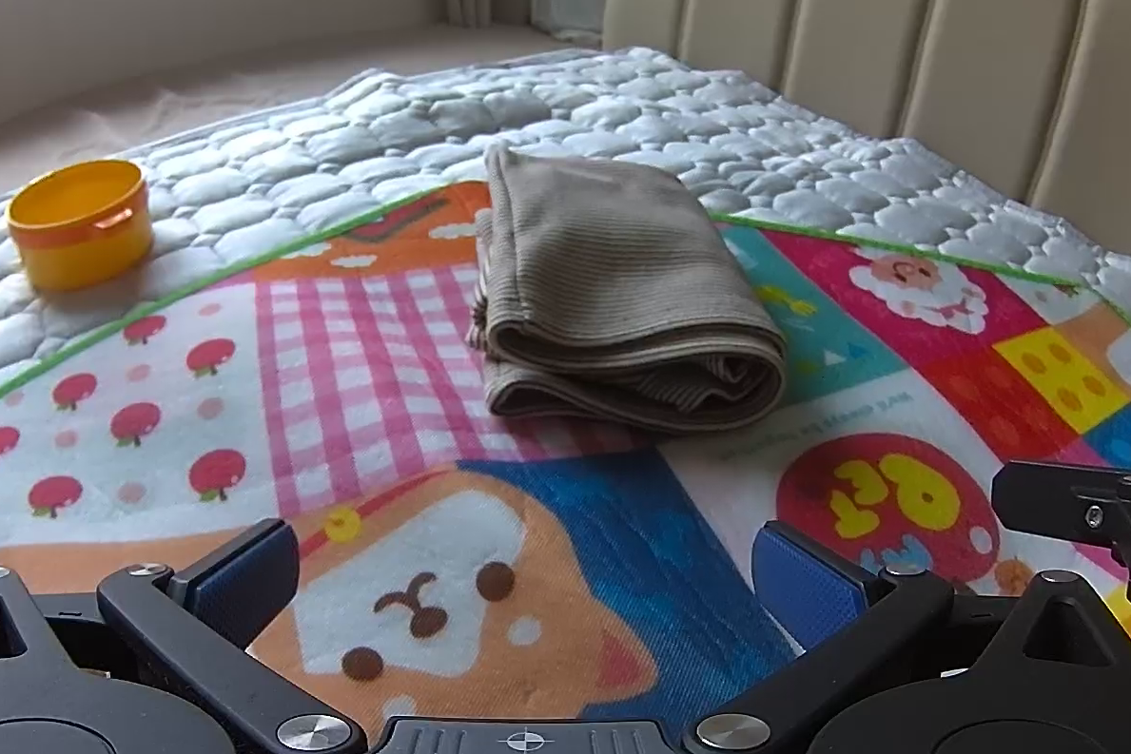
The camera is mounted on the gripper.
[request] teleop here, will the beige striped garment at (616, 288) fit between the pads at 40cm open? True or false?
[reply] True
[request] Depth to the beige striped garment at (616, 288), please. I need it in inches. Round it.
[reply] Looks like 15in.
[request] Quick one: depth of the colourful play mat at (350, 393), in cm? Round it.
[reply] Looks like 35cm.
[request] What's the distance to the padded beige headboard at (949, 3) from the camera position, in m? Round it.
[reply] Its depth is about 0.65m.
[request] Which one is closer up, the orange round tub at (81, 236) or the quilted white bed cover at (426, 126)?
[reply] The orange round tub is the nearer one.
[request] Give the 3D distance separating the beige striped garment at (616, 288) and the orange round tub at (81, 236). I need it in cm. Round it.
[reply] ~37cm
